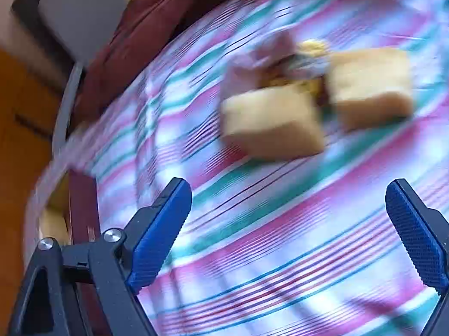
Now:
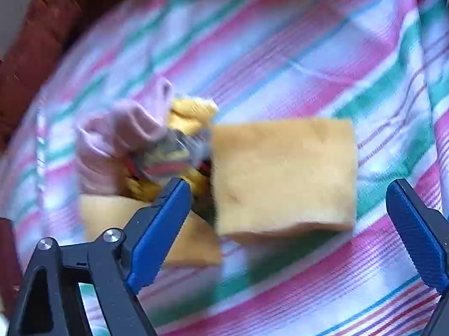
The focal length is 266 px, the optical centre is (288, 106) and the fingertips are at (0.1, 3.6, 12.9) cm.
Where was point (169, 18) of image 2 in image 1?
[277, 7]
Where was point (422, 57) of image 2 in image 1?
out of view
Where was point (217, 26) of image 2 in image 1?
[316, 12]
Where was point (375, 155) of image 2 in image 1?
[423, 74]
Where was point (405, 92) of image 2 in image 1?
[440, 39]
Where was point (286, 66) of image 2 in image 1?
[365, 32]
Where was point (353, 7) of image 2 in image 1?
out of view
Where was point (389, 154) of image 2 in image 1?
[432, 73]
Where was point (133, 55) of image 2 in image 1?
[249, 31]
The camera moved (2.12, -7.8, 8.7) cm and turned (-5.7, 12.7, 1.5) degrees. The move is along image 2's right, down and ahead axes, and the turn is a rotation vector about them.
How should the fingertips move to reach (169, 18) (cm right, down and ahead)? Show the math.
In image 1: (277, 7)
Lens distortion: too large to triangulate
Depth by eye ≈ 21.8 cm
Right of the camera ≈ -11.0 cm
Down from the camera ≈ -8.1 cm
Offset = (right, down, depth) - fingertips = (-11.0, -8.1, 21.8) - (0.1, 3.6, 12.9) = (-11.1, -11.7, 8.9) cm
If I closed now, would that point be between the fingertips? no
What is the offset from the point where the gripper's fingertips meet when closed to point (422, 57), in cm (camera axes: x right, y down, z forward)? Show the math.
In image 1: out of view, so can't triangulate
Depth by eye ≈ 13.5 cm
Right of the camera ≈ 7.7 cm
Down from the camera ≈ -2.8 cm
Offset = (right, down, depth) - fingertips = (7.7, -2.8, 13.5) - (0.1, 3.6, 12.9) = (7.6, -6.4, 0.6) cm
If I closed now, would that point be between the fingertips? no
